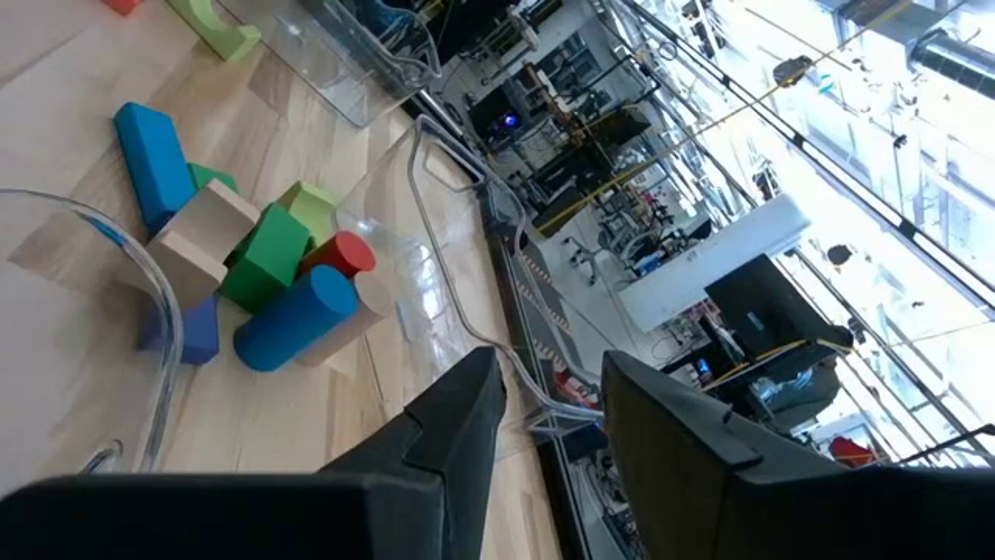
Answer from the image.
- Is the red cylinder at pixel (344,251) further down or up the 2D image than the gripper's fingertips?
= up
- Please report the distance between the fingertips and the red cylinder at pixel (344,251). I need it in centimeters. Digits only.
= 20.7
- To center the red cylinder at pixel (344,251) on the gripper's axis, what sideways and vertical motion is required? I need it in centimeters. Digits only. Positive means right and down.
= [-10.4, 2.7]
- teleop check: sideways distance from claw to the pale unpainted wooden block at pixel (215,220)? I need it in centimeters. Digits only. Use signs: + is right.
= -15.6
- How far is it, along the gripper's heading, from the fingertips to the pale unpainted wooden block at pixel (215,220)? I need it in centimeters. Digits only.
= 14.7
